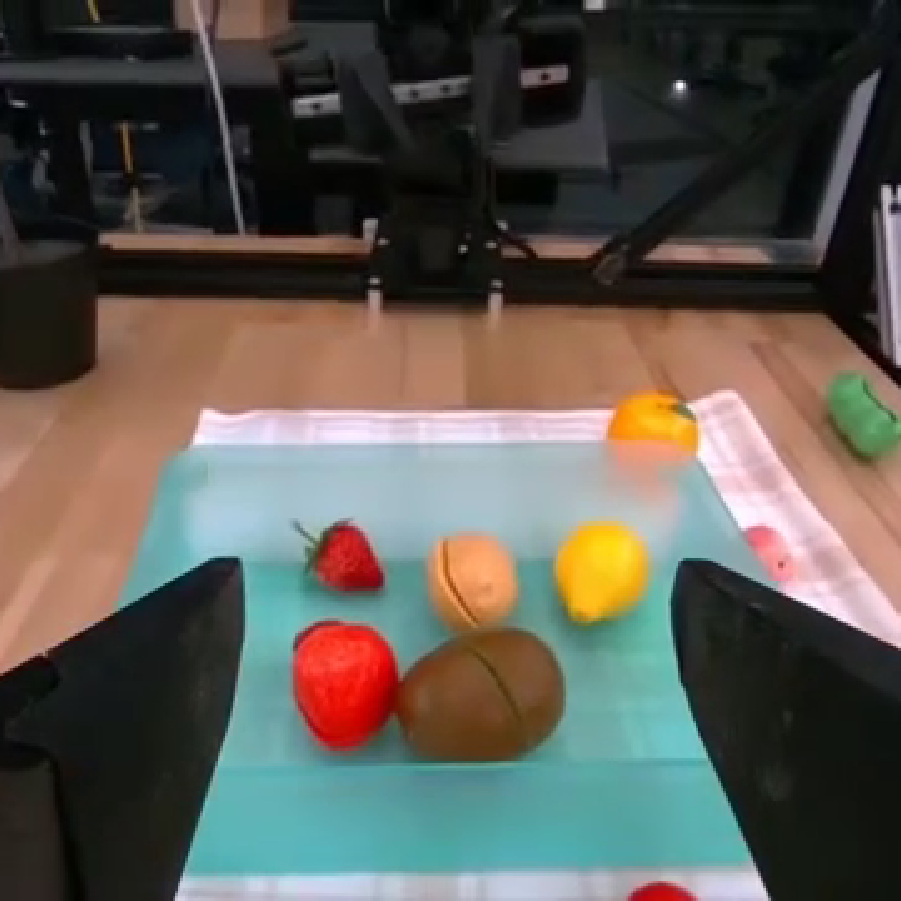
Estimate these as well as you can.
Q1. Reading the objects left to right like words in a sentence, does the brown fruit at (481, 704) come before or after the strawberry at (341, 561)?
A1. after

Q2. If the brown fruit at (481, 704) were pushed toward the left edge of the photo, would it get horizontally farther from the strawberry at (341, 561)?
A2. no

